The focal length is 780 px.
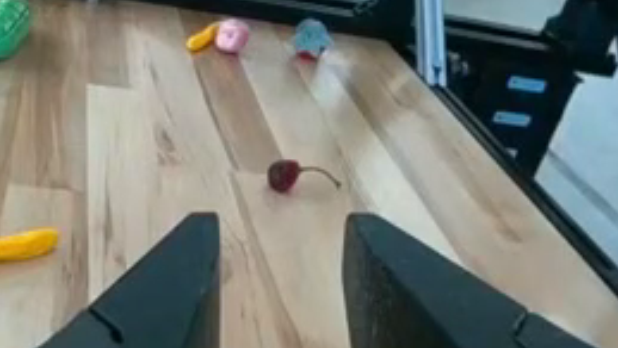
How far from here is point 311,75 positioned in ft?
2.24

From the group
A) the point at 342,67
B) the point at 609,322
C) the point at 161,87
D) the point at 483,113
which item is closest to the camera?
the point at 609,322

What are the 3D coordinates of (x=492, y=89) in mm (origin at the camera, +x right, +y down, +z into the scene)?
(199, -95, 872)

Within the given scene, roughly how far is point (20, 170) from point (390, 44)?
19.11 inches

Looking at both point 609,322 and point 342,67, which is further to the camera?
point 342,67

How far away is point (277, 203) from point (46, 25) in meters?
0.29

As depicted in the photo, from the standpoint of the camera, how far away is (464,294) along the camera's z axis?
83 millimetres

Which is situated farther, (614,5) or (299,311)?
(614,5)

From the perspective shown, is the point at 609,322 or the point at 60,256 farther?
the point at 609,322

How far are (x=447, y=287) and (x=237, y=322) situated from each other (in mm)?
297

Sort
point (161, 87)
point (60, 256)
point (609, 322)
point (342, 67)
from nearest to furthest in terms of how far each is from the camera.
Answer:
point (60, 256)
point (609, 322)
point (161, 87)
point (342, 67)

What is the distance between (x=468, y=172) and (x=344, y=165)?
0.10 metres

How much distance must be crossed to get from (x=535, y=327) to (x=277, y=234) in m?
0.37

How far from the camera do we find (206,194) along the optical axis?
465 millimetres

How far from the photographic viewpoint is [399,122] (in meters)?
0.64

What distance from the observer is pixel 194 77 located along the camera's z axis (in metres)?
0.61

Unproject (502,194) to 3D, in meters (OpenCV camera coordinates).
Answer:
(0.137, 0.014, 0.578)

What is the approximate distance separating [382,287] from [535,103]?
0.84 m

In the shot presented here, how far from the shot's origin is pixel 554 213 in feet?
1.87

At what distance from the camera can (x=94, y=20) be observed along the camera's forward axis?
2.151 feet

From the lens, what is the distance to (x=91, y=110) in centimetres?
51.5

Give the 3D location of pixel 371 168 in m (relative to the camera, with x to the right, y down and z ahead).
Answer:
(0.042, -0.005, 0.555)

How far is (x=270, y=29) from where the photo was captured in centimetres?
76.0
